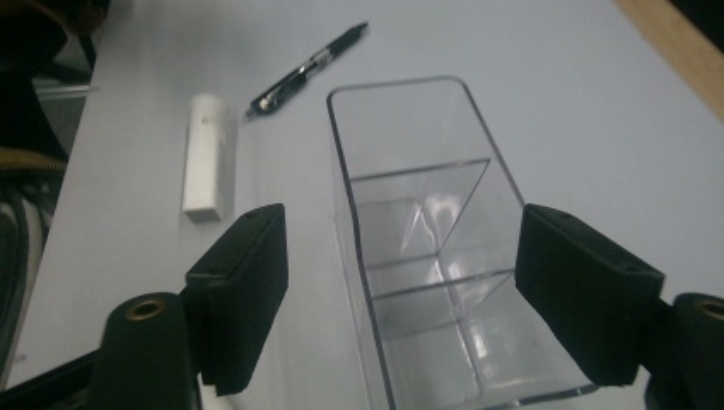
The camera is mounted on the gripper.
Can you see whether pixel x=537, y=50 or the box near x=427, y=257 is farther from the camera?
Pixel x=537, y=50.
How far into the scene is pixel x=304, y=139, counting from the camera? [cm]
About 27.5 cm.
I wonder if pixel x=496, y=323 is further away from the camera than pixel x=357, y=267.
Yes.
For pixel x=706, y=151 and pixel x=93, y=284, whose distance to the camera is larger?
Pixel x=706, y=151.
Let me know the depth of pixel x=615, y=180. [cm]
About 27.2 cm.
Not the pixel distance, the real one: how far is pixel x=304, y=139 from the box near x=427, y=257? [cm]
About 12.4 cm.
